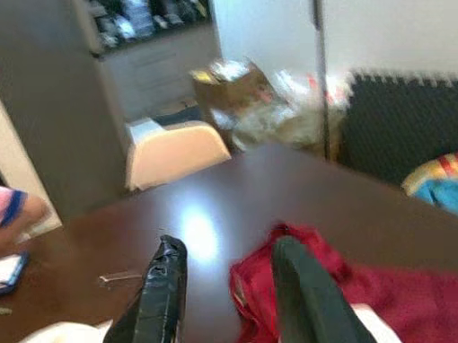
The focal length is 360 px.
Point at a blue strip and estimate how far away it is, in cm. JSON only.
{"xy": [18, 197], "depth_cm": 74.9}
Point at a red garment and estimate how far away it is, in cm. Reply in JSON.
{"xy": [425, 305], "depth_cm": 30.2}
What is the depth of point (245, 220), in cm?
53.1
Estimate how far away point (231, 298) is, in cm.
40.2
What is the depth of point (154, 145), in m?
0.878
